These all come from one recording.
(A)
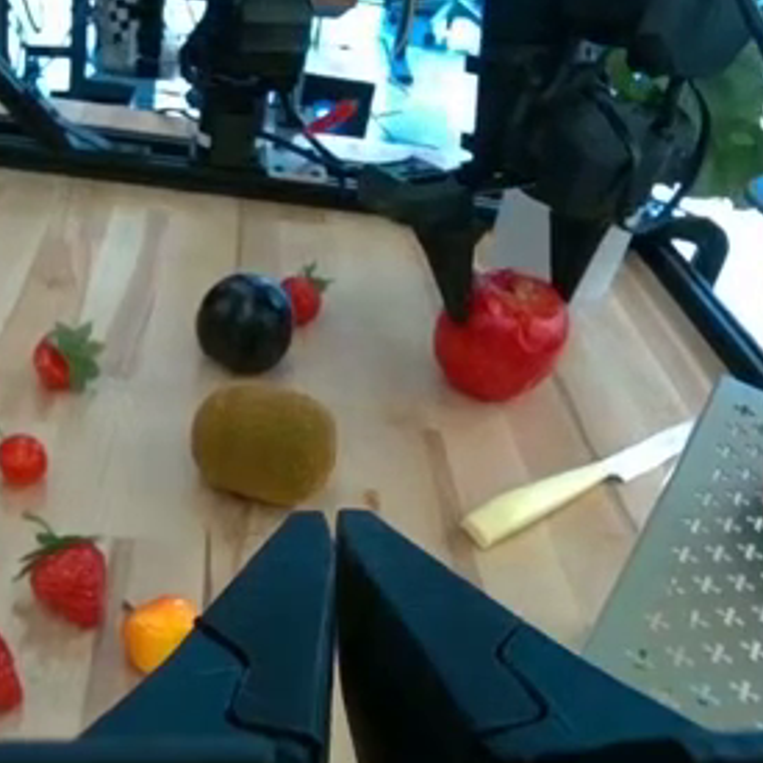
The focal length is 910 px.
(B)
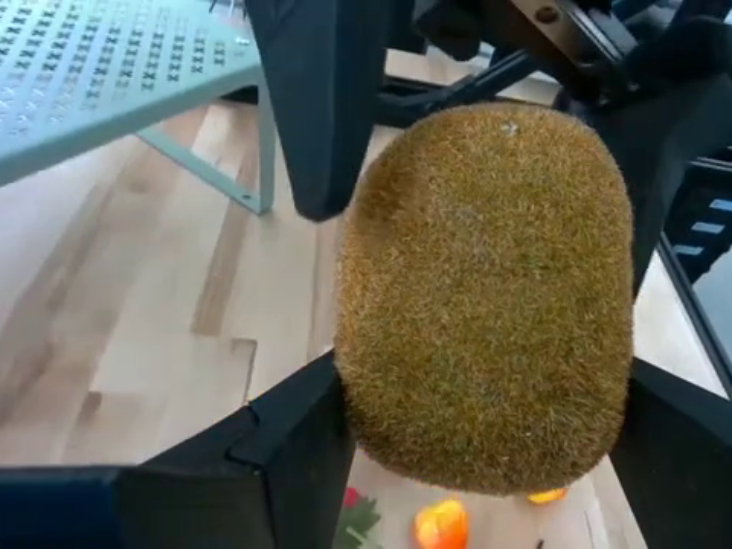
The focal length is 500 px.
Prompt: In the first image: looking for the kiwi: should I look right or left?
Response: left

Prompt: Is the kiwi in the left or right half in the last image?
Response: right

